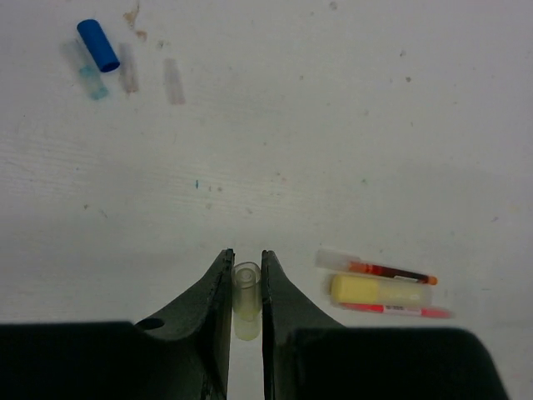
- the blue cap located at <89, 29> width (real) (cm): 1.5
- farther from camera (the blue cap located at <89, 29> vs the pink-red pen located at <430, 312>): pink-red pen
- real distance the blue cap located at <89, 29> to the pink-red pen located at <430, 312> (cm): 38.7
